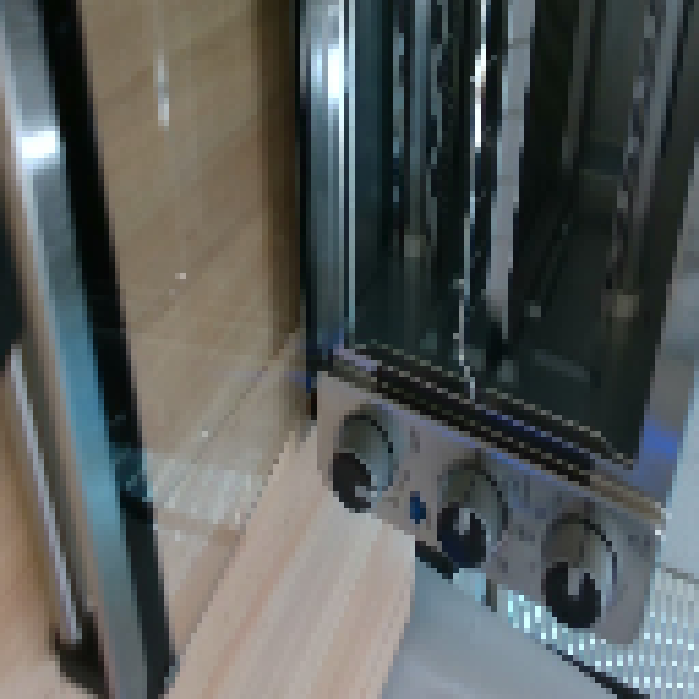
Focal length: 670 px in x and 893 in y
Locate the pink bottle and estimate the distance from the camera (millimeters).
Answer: Not in this picture
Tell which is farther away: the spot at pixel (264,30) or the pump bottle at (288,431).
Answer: Pump bottle not found
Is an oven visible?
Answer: Yes
